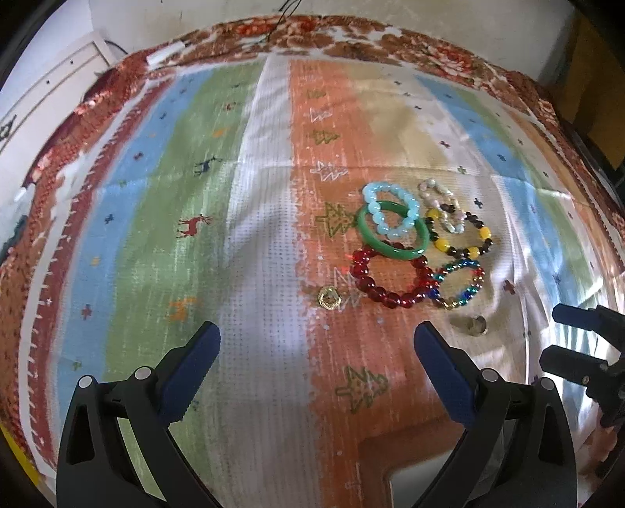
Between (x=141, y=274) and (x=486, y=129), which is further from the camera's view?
(x=486, y=129)

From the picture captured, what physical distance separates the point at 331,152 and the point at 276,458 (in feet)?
1.022

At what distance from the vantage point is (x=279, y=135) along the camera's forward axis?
0.282 metres

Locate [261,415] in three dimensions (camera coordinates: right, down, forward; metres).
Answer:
(-0.039, 0.111, 0.141)

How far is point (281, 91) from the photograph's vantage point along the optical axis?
1.122 ft

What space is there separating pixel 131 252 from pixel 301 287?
17.8cm

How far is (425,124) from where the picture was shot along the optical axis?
12.76 inches

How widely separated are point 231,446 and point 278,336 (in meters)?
0.095

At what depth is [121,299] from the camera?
16.8 centimetres

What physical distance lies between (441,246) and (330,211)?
11.7cm

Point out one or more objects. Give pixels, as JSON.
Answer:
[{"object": "green bangle", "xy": [394, 251]}, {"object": "multicolour bead bracelet", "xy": [461, 283]}, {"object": "light blue bead bracelet", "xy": [390, 213]}, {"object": "red bead bracelet", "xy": [388, 281]}, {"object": "floral blanket", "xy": [351, 42]}, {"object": "gold ring", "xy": [330, 298]}]

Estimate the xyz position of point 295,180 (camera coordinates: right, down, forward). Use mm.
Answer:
(-23, -82, 245)

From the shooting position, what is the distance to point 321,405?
0.489ft

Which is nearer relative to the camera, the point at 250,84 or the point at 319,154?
the point at 319,154

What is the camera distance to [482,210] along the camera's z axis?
248 millimetres

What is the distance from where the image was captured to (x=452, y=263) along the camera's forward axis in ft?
0.696

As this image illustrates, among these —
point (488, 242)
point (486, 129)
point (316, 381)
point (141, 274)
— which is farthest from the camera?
point (486, 129)

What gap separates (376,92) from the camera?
365 mm
